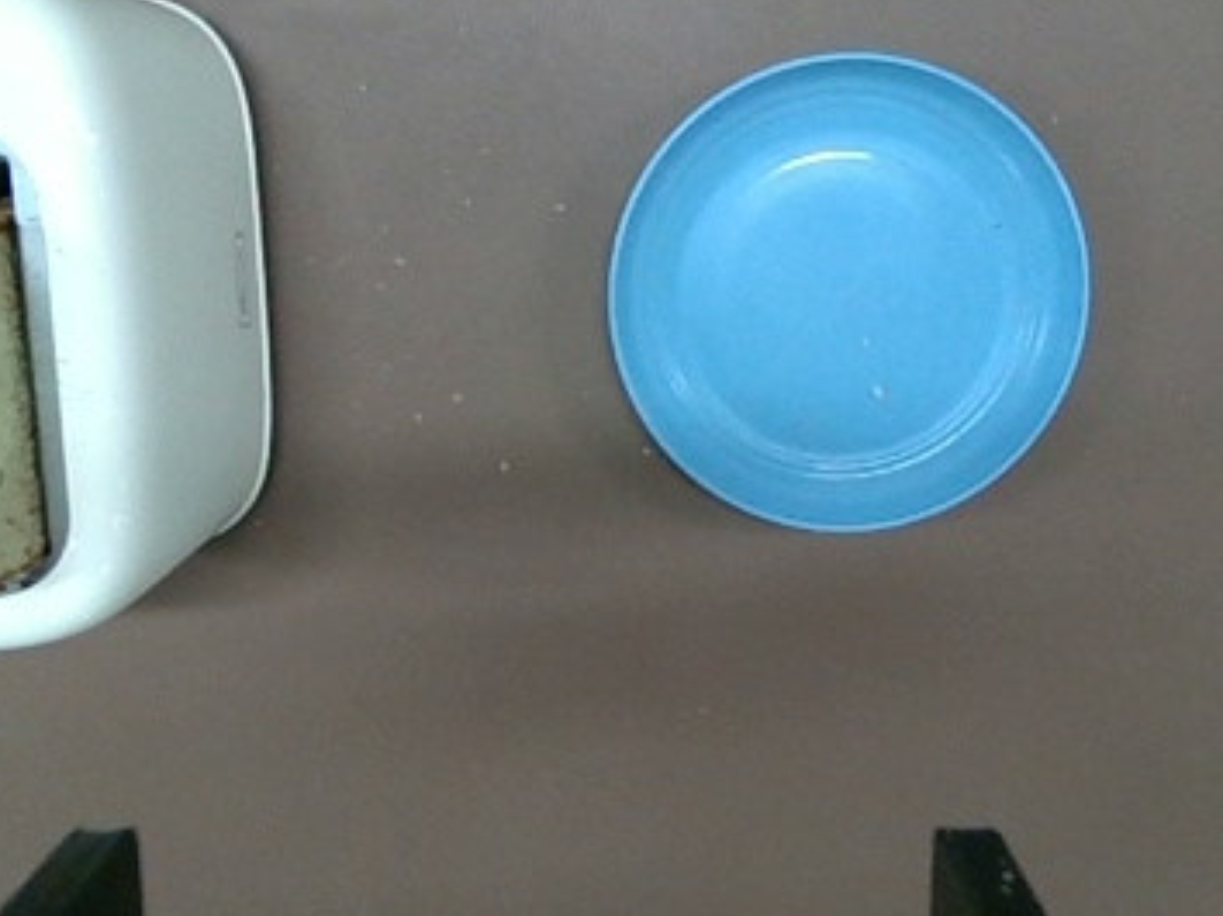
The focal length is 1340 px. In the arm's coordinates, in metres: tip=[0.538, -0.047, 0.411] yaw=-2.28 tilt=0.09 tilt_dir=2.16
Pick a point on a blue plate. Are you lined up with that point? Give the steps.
Blue plate: pixel (848, 281)
Going straight down, the gripper lands at: (625, 330)
Offset right in the image ≈ 0.093 m
Offset up in the image ≈ 0.016 m
Image right, in the arm's axes = (cos(yaw), sin(yaw)) = (cos(-2.28), sin(-2.28)) = (-0.651, -0.759)
Image up, in the arm's axes = (-sin(yaw), cos(yaw)) = (0.759, -0.651)
Move = offset right × image right + offset up × image up = 0.093 × (-0.651, -0.759) + 0.016 × (0.759, -0.651) = (-0.048, -0.081) m
New position = tip + move = (0.538, -0.047) + (-0.048, -0.081) = (0.490, -0.128) m
Distance to move = √((-0.048)² + (-0.081)²) = 0.094 m
Lined up (within 0.02 m)? 0.094 ≥ 0.02, so no
